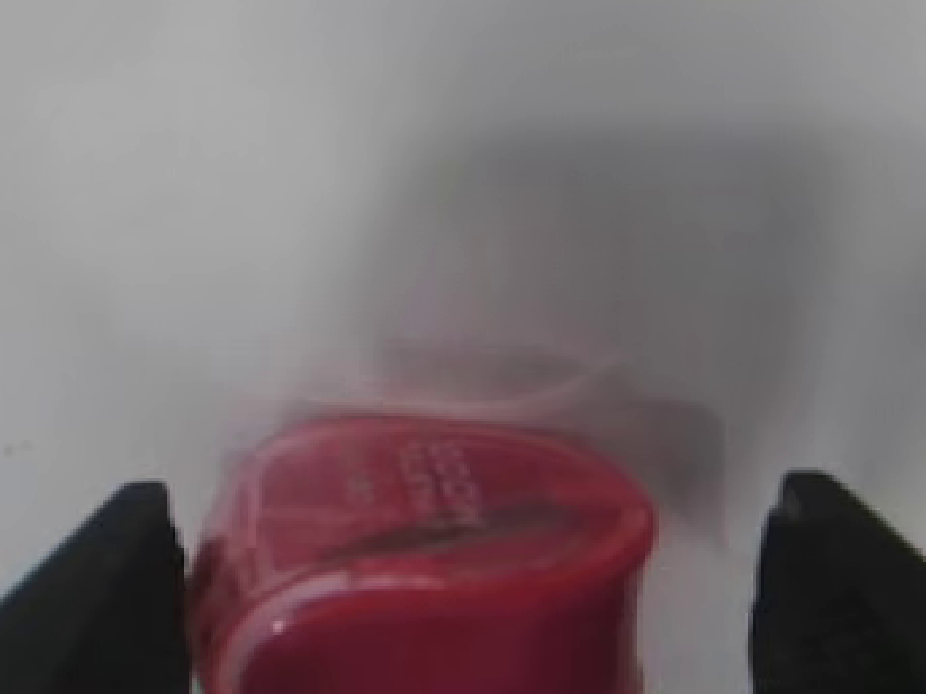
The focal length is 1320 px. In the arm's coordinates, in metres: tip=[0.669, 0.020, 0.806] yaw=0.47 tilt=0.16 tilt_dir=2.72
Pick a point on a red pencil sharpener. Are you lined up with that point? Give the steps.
Red pencil sharpener: at (422, 598)
Where the gripper would land: (463, 515)
Error right in the picture: about -0.002 m
Error up in the picture: about 0.003 m
Picture right, in the arm's axes = (cos(yaw), sin(yaw)) = (cos(0.47), sin(0.47)) = (0.892, 0.453)
Picture up, in the arm's axes = (-sin(yaw), cos(yaw)) = (-0.453, 0.892)
Move = error right * picture right + error up * picture up = -0.002 * (0.892, 0.453) + 0.003 * (-0.453, 0.892) = (-0.003, 0.002) m
Goal = tip + move = (0.669, 0.020) + (-0.003, 0.002) = (0.666, 0.022) m
Distance to move = sqrt((-0.003)^2 + 0.002^2) = 0.004 m
Lined up (within 0.02 m)? 0.004 < 0.02, so yes
